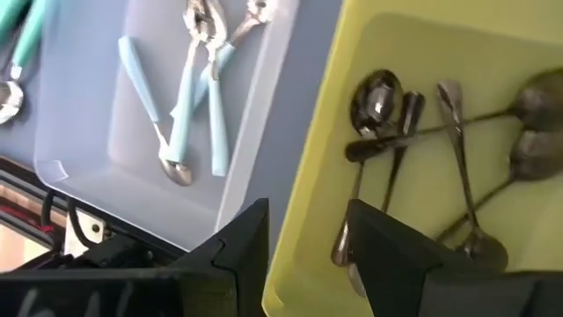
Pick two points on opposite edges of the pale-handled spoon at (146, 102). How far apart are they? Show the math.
True size ≈ 15.6 cm
Endpoints: (119, 40), (183, 185)
Size in the image = √((183 - 119)² + (185 - 40)²) = 158 px
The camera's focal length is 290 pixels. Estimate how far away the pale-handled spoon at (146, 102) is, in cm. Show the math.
Distance from the camera = focal length · true size / size in the image = 290 · 15.6 / 158 = 28.6 cm
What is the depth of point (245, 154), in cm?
27.2
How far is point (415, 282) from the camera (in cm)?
6.2
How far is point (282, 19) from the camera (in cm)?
23.7
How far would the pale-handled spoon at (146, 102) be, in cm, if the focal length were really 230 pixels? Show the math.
Distance from the camera = focal length · true size / size in the image = 230 · 15.6 / 158 = 22.7 cm
